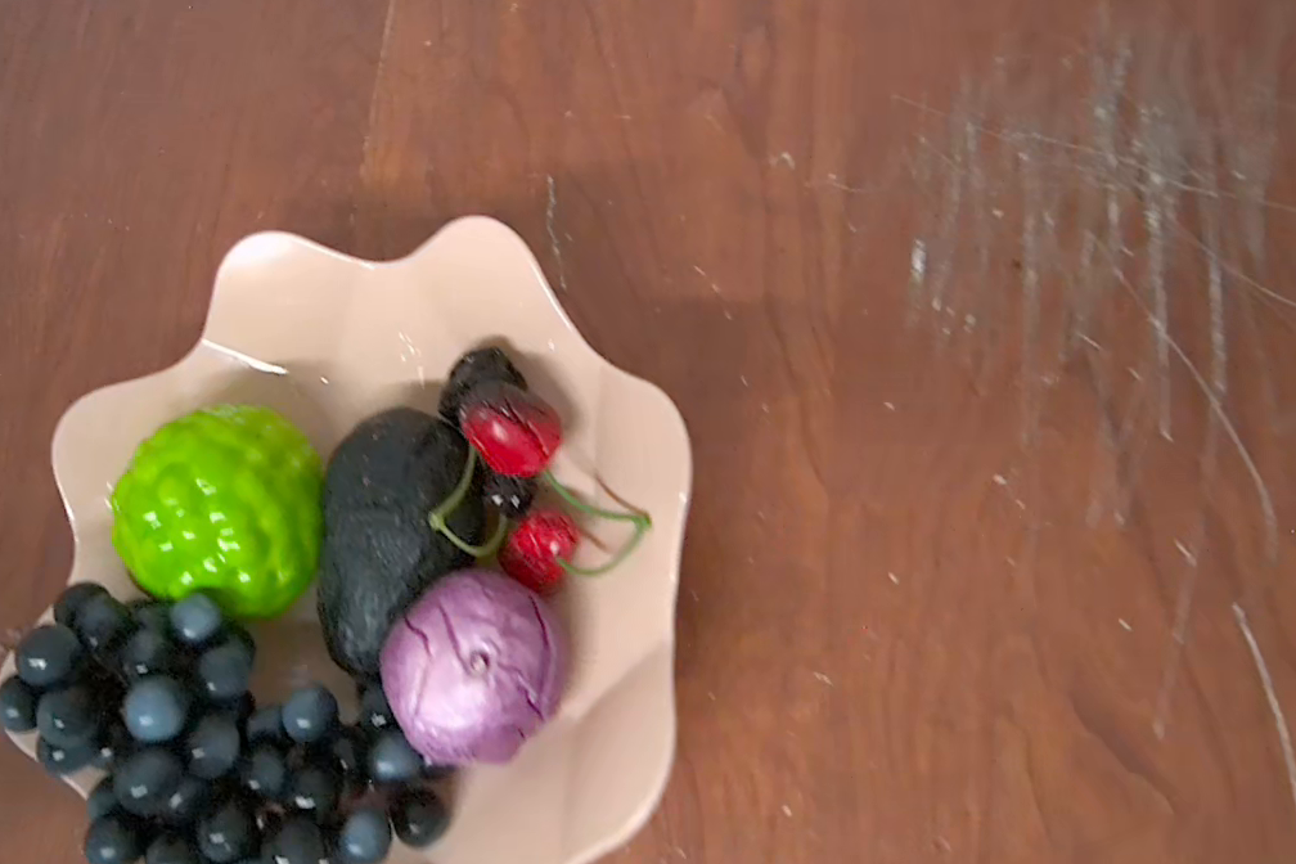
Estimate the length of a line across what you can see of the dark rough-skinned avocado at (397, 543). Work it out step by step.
Actual span ≈ 4.6 cm
Edges: (324, 540), (457, 547)
Span in the image = √((457 - 324)² + (547 - 540)²) = 133 px
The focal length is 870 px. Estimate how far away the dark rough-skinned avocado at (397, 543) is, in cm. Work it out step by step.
Depth = focal length · actual span / span in the image = 870 · 4.6 / 133 = 30.1 cm
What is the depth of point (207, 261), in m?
0.425
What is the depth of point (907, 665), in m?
0.292
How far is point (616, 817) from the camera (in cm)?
24.2
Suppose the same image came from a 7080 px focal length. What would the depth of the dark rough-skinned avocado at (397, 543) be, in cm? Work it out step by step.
Depth = focal length · actual span / span in the image = 7080 · 4.6 / 133 = 244.9 cm
